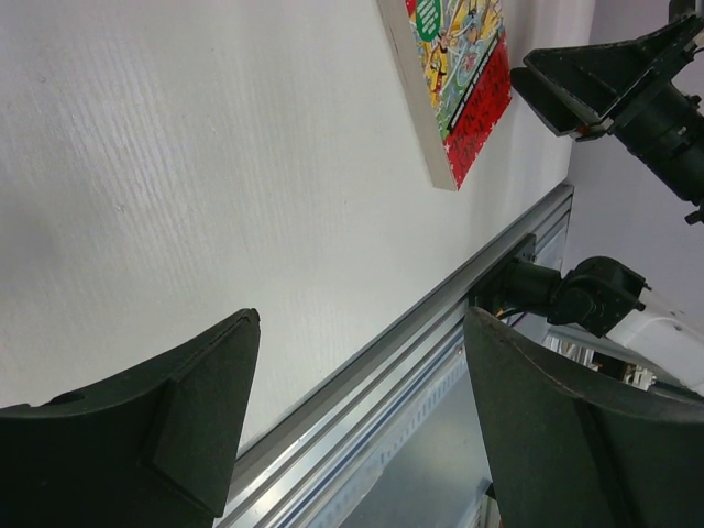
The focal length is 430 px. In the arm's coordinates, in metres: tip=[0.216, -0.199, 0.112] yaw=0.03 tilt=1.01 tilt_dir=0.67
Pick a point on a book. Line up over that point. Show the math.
Book: at (448, 43)
Where the gripper would land: (199, 262)
Offset right in the picture ≈ 0.198 m
Offset up in the picture ≈ 0.114 m
Picture right, in the arm's axes = (cos(yaw), sin(yaw)) = (cos(0.03), sin(0.03)) = (1.000, 0.030)
Picture up, in the arm's axes = (-sin(yaw), cos(yaw)) = (-0.030, 1.000)
Move = offset right × picture right + offset up × picture up = 0.198 × (1.000, 0.030) + 0.114 × (-0.030, 1.000) = (0.195, 0.120) m
Goal = tip + move = (0.216, -0.199) + (0.195, 0.120) = (0.411, -0.079) m
Length of the move = √(0.195² + 0.120²) = 0.229 m
Already lined up (within 0.02 m)? 0.229 ≥ 0.02, so no
